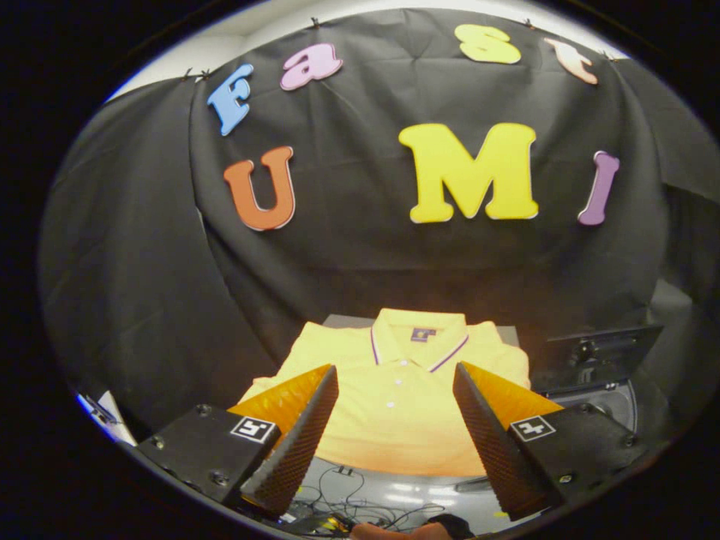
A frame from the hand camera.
The actual distance between the spot at pixel (228,356) and the spot at pixel (241,227) is close to 25.9 in.
Relative to the camera, the spot at pixel (412,265) sits at a depth of 31.3 in.
Straight-line distance, the spot at pixel (503,355) to the spot at pixel (412,265): 20.9 in.
The spot at pixel (454,230) lies at a distance from the spot at pixel (554,272) of about 16.7 in.
Looking through the camera, the spot at pixel (241,227) is about 36.3 in away.
The depth of the spot at pixel (454,230) is 27.3 in.
Relative to the camera, the spot at pixel (554,272) sits at a depth of 25.6 in.
From where the picture was taken, the spot at pixel (506,404) is about 3.0 in away.
